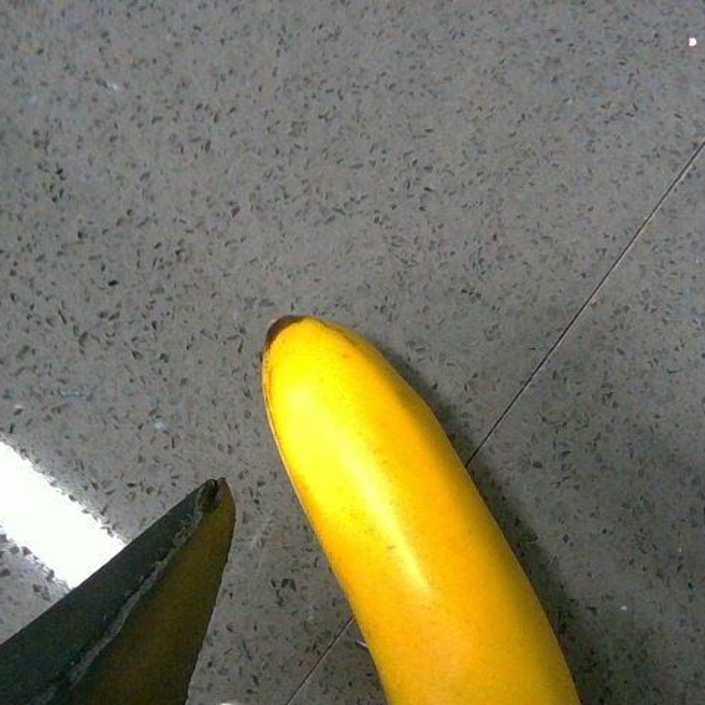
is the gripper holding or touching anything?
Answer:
nothing that i can see
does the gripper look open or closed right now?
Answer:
can't tell, only one finger shows
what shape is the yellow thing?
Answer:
it's long and rounded, narrowing to a blunt tip at the end.
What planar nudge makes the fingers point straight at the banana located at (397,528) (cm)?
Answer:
Left: 0.9 cm; down: 1.9 cm.
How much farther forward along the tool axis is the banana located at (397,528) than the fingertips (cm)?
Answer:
1.0 cm.
